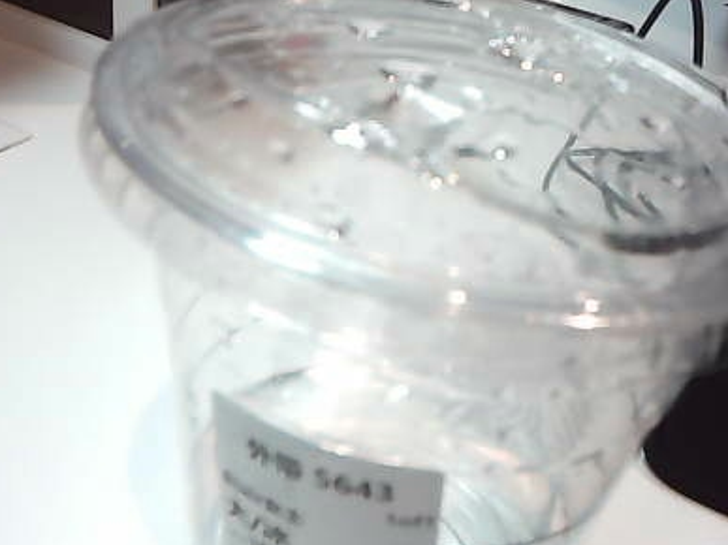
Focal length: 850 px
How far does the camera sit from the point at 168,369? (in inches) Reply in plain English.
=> The distance between the lens and the point at 168,369 is 9.6 inches.
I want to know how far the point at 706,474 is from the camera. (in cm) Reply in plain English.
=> The range from the camera to the point at 706,474 is 23.0 centimetres.
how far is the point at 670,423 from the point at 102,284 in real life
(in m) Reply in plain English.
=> The 3D distance between the point at 102,284 and the point at 670,423 comes to 0.178 metres.
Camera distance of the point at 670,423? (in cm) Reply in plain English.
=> Looking through the camera, the point at 670,423 is about 24.4 centimetres away.
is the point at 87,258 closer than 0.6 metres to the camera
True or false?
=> True.
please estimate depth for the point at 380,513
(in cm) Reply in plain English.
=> From the lens, the point at 380,513 is about 10.4 centimetres away.
